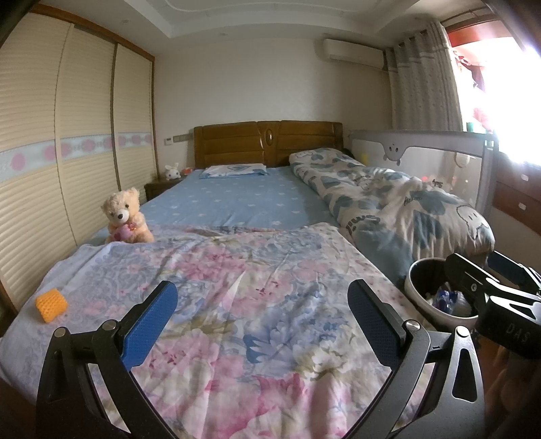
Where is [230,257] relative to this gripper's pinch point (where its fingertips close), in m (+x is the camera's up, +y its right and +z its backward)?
(-0.044, -0.066, -0.330)

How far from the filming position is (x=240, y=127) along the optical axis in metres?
2.220

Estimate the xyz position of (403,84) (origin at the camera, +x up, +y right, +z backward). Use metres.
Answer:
(1.594, 1.662, -1.589)

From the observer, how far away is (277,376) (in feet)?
0.628

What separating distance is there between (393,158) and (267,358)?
5.286ft

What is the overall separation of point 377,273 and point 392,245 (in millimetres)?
143

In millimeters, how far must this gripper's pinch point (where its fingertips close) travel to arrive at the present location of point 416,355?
102

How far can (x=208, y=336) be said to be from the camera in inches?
9.95

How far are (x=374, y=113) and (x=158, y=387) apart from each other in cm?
295.6

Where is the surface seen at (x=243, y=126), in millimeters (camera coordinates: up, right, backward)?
(1090, -198, -2217)

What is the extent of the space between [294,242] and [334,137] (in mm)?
2161

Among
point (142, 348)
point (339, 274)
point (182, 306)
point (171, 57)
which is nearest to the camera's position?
point (142, 348)

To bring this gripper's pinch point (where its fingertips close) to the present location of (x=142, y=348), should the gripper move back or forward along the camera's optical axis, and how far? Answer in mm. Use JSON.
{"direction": "back", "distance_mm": 64}

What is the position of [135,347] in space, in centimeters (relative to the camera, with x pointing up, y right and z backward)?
(-5.1, -5.0, -6.2)

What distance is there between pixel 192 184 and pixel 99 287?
1446 millimetres

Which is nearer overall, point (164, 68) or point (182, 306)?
point (182, 306)

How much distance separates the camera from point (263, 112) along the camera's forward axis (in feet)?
7.216

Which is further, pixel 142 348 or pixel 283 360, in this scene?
pixel 283 360

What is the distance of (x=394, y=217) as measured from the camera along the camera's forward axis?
534mm

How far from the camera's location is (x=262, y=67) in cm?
199.3

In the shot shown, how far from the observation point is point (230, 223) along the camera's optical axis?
0.869 m

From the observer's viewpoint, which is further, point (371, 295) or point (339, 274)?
point (339, 274)

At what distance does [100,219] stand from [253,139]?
180.1cm

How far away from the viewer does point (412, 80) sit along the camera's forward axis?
1.438 metres

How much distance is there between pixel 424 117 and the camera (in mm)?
1436

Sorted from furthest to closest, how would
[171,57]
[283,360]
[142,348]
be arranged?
1. [171,57]
2. [283,360]
3. [142,348]

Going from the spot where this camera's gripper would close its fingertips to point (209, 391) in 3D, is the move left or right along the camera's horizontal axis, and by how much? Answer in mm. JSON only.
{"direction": "left", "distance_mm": 57}
